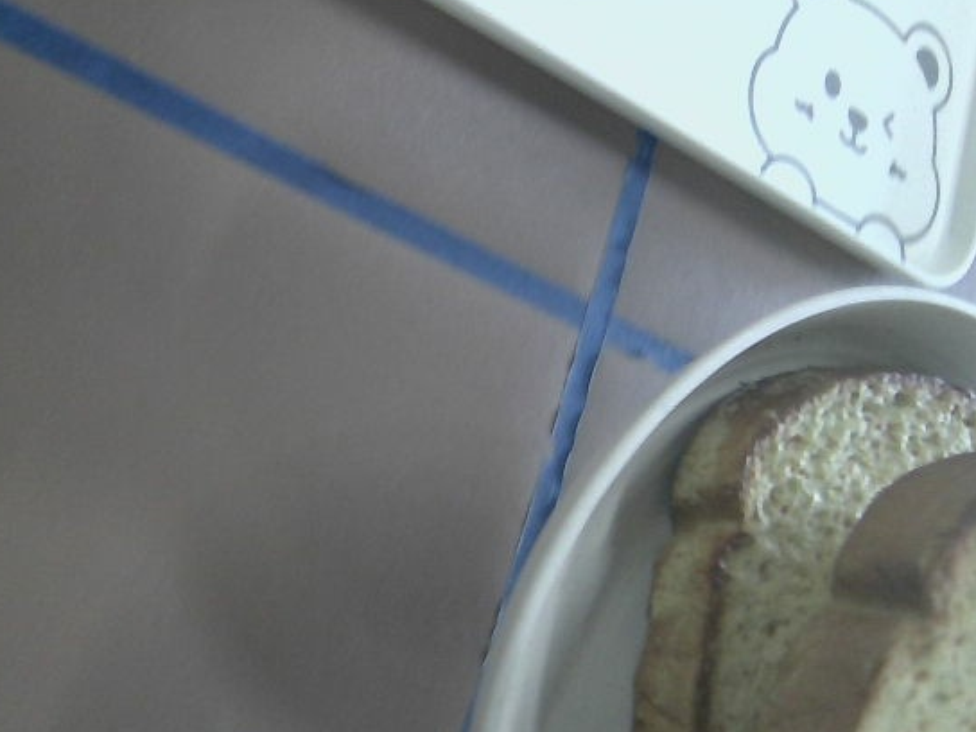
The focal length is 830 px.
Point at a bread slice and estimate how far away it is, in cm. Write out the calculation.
Pixel: (786, 463)
Opposite edges: (633, 731), (884, 372)
Span in pixels = sqrt((884 - 633)**2 + (731 - 372)**2) = 438 px
True span ~ 9.3 cm
Distance = focal length * true span / span in pixels = 830 * 9.3 / 438 = 17.6 cm
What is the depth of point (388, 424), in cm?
24.7
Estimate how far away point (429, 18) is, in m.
0.251
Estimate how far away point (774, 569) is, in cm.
16.3
